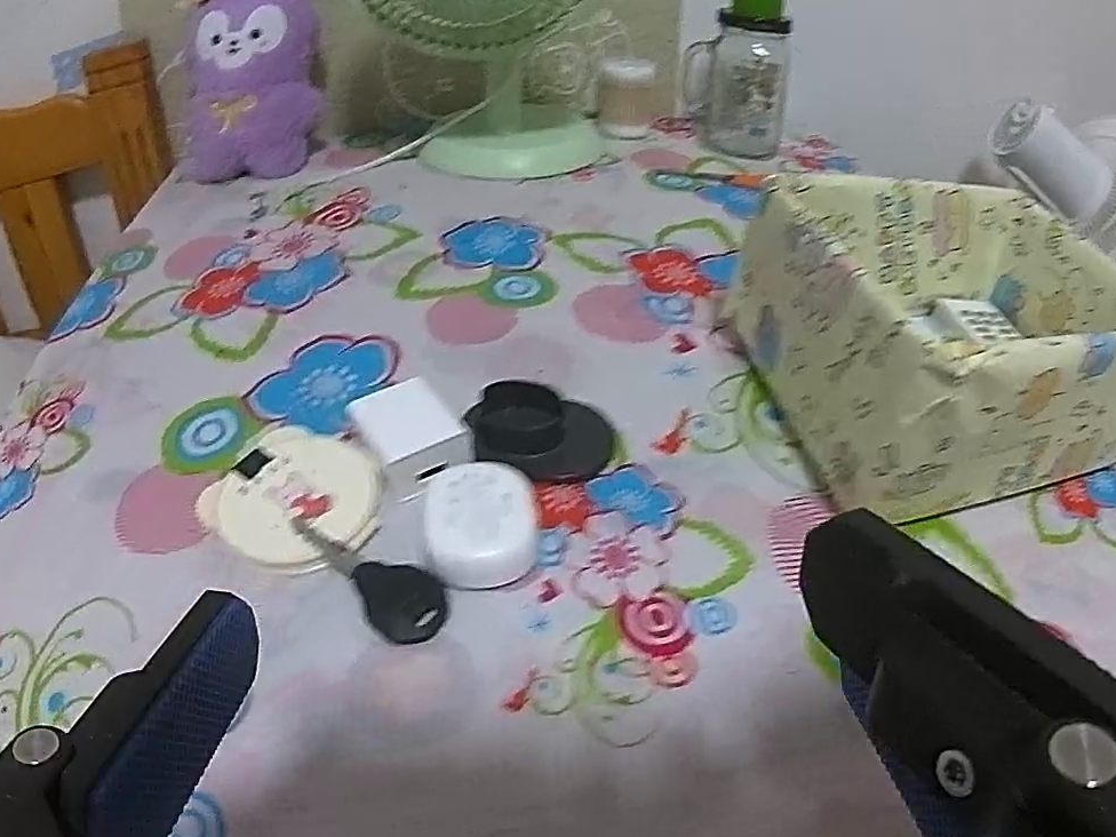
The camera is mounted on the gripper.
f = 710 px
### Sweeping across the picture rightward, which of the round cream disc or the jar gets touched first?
The round cream disc

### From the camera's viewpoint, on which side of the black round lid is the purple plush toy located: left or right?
Left

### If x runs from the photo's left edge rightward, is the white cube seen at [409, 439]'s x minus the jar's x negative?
Yes

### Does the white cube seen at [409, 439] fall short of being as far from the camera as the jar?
Yes

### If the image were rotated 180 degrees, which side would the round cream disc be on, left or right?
Right

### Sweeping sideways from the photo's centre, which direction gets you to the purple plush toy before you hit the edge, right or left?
Left

